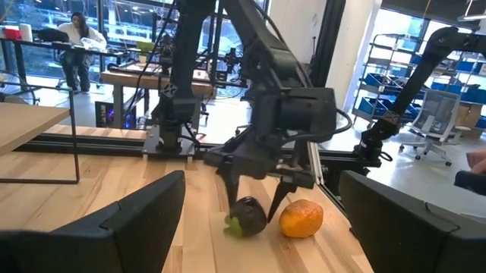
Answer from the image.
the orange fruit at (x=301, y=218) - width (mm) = 76
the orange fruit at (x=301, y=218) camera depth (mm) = 398
